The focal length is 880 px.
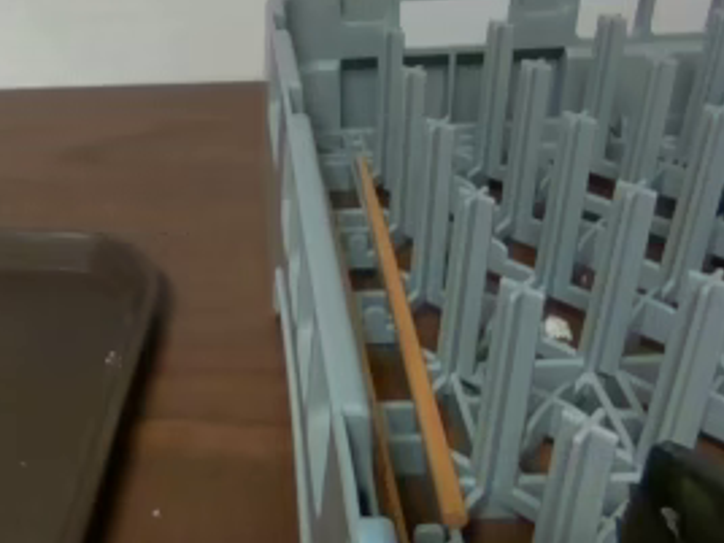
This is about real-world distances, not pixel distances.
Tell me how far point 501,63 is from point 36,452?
29.8 centimetres

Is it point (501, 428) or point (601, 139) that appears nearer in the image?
point (501, 428)

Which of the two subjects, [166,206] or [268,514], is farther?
[166,206]

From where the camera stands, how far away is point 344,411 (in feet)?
0.68

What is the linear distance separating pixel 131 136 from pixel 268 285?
0.597ft

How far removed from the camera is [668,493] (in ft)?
0.32

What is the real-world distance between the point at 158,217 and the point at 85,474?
0.18m

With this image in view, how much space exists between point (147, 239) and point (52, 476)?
0.16 meters

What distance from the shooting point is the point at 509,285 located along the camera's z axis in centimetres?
26.3

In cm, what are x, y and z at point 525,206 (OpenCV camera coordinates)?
(7.4, -3.1, 43.5)

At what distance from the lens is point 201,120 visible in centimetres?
55.5

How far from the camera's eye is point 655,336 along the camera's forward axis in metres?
0.38

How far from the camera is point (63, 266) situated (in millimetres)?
411

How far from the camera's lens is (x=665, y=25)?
1.675 feet

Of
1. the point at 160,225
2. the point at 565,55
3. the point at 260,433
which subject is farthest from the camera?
the point at 565,55

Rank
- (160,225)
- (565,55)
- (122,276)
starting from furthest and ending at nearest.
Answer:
(565,55) → (160,225) → (122,276)

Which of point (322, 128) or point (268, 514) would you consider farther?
point (322, 128)

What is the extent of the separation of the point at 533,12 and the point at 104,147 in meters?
0.26

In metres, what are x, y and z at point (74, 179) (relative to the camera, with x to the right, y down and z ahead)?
(-0.166, -0.053, 0.487)

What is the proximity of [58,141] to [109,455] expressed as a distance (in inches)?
10.73

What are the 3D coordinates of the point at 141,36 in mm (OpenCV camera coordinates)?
(-150, -161, 576)

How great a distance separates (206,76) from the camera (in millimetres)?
598

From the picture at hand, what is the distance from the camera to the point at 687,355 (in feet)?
0.93
